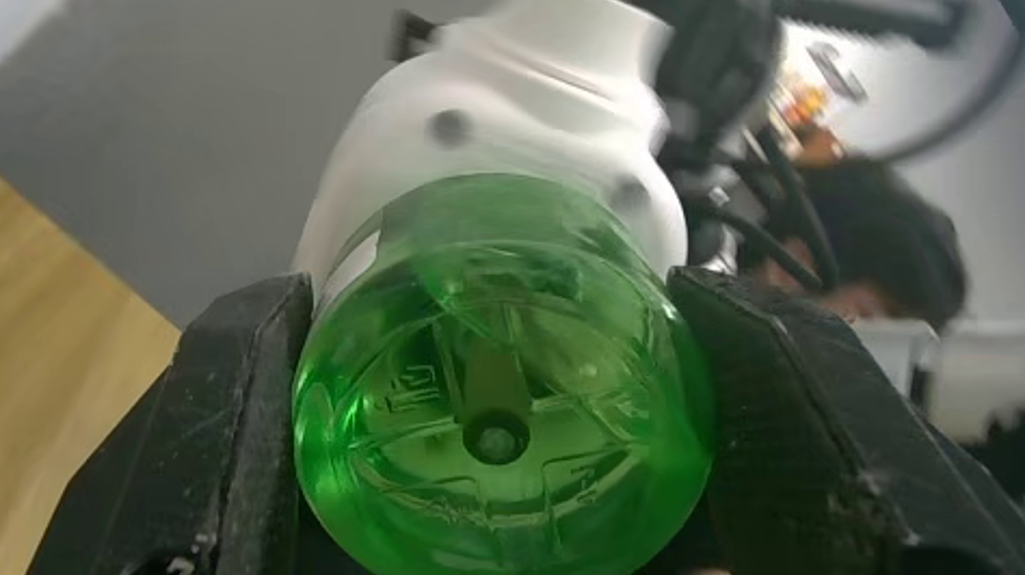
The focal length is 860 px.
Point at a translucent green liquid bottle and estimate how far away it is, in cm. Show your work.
Position in the image: (502, 400)
Endpoints: (295, 391), (708, 391)
Apparent span = 708 − 295 = 413 px
Actual span ≈ 4.2 cm
Distance = focal length × actual span ÷ apparent span = 860 × 4.2 ÷ 413 = 8.7 cm
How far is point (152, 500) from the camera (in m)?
0.062
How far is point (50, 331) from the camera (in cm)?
46.5
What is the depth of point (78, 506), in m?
0.063
